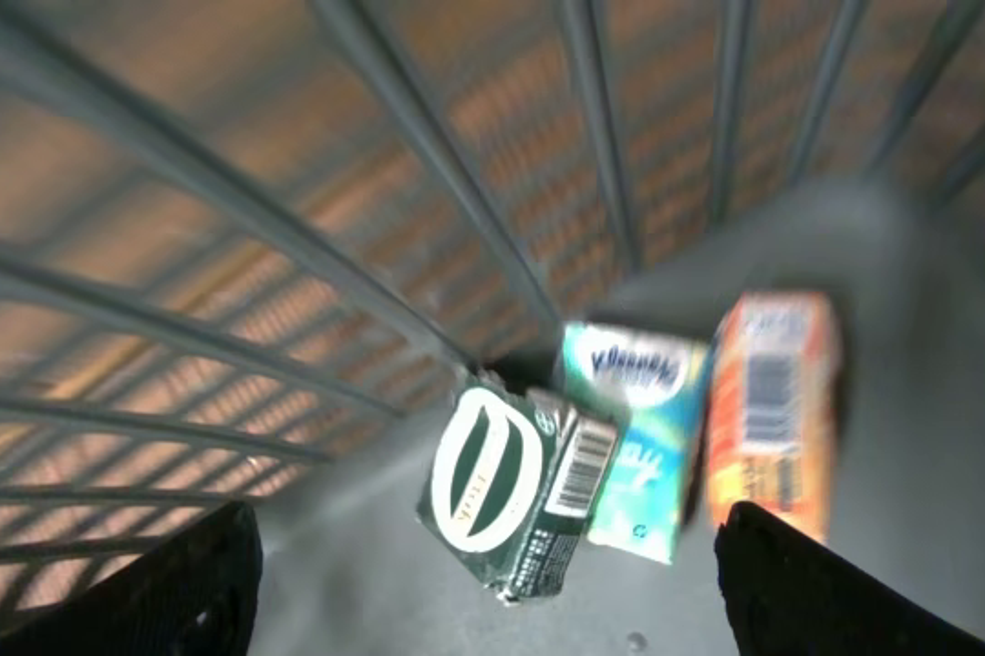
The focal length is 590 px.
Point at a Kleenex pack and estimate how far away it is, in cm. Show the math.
Position in the image: (635, 374)
Edges: (602, 544), (641, 332)
Size in pixels = sqrt((641 - 602)**2 + (544 - 332)**2) = 216 px
Physical size ~ 7.3 cm
Distance from the camera = focal length * physical size / size in pixels = 590 * 7.3 / 216 = 19.9 cm
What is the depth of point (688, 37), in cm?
13.0
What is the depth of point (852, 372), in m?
0.208
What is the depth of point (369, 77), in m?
0.100
